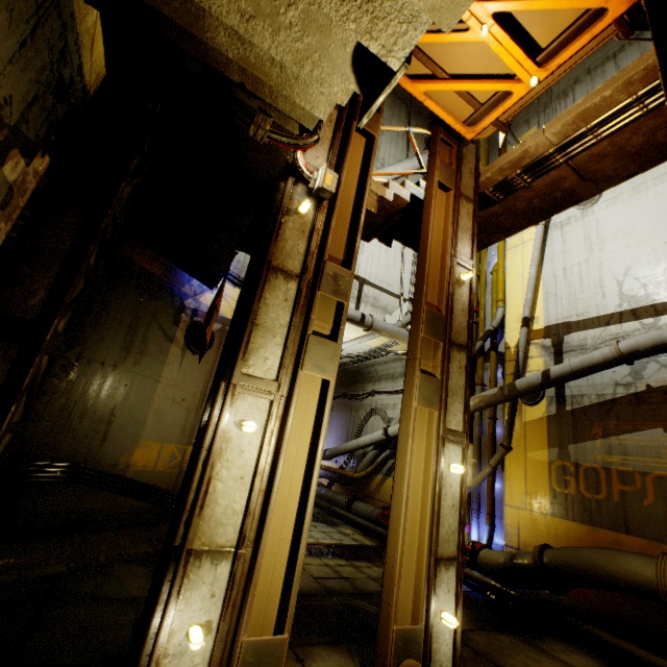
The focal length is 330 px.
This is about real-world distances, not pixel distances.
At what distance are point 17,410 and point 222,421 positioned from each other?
159 centimetres

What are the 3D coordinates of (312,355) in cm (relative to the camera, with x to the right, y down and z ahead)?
(-25, 26, 394)

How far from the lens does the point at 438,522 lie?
438 centimetres

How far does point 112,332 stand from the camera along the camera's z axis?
6.30m

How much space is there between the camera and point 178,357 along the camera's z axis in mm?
7605

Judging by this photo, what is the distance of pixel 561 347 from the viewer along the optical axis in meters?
10.0

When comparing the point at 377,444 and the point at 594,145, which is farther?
the point at 377,444

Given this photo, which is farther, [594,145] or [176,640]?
[594,145]

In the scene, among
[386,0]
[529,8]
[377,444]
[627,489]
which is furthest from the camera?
[377,444]

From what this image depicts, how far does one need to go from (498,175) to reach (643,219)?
5895mm

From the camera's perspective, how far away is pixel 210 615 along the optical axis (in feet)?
9.82

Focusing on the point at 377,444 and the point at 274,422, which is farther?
the point at 377,444

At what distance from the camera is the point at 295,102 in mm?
2904

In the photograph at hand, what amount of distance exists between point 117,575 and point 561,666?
7.31m

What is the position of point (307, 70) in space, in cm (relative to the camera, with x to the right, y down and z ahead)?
(-17, -172, 218)

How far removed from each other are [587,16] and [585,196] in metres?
3.33

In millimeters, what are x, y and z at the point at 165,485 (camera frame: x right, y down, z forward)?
(-3696, 3330, 7324)

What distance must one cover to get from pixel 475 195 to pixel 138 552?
956 centimetres

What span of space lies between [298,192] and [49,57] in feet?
8.43

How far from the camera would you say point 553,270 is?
11023mm

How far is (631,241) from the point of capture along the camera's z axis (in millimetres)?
9312

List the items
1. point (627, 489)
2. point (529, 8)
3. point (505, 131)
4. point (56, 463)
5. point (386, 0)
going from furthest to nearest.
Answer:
point (627, 489) > point (505, 131) > point (56, 463) > point (529, 8) > point (386, 0)

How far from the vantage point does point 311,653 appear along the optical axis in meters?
4.40
